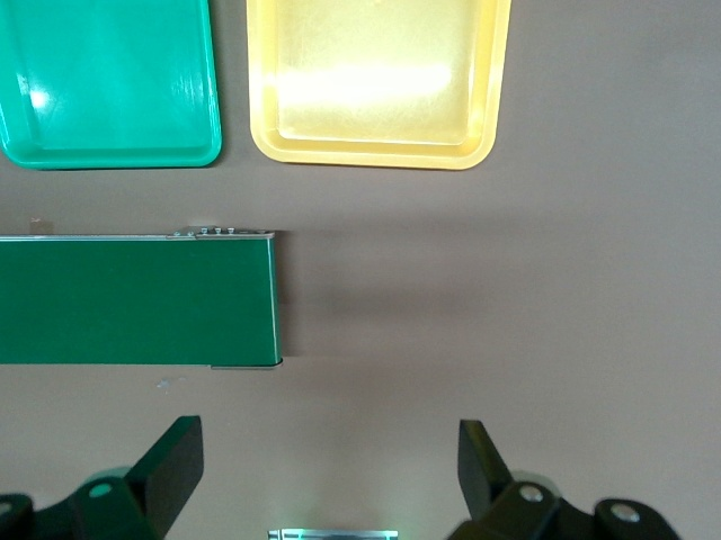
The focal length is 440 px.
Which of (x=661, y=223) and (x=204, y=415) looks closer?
(x=661, y=223)

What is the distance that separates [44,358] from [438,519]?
0.574m

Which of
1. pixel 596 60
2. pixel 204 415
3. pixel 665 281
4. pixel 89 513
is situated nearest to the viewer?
pixel 89 513

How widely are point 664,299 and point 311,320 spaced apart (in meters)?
0.444

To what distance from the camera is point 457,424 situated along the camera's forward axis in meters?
0.600

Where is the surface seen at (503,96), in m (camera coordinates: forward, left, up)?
(0.478, -0.154, 0.194)

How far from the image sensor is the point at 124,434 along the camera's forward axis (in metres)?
0.622

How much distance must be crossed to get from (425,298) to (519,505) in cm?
45.2

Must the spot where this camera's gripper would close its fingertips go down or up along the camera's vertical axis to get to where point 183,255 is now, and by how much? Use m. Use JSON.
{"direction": "up", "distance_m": 0.077}

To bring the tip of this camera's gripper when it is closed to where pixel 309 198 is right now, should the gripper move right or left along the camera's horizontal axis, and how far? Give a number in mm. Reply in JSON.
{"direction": "left", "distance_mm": 53}

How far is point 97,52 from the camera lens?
47.8 cm

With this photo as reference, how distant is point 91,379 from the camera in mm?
599

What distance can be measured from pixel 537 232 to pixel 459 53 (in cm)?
22.3

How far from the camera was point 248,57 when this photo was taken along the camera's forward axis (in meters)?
0.454

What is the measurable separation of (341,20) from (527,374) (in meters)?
0.483

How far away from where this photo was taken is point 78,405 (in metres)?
0.611

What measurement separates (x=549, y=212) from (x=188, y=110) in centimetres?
43.4

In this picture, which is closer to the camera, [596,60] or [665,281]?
[596,60]

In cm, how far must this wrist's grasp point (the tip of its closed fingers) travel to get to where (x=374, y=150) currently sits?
38.0

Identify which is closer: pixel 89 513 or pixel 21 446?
pixel 89 513

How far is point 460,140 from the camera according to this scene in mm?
492

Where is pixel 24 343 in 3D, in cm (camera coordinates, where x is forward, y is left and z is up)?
(50.5, 39.7, -8.4)

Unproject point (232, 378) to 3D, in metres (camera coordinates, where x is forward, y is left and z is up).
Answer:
(0.590, 0.178, -0.145)

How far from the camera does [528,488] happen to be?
0.104 meters

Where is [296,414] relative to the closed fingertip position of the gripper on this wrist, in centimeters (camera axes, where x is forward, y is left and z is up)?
(43.9, 8.1, -13.8)

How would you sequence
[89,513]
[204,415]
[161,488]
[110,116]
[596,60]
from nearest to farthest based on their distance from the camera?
[89,513] < [161,488] < [596,60] < [110,116] < [204,415]

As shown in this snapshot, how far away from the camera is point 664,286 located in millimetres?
534
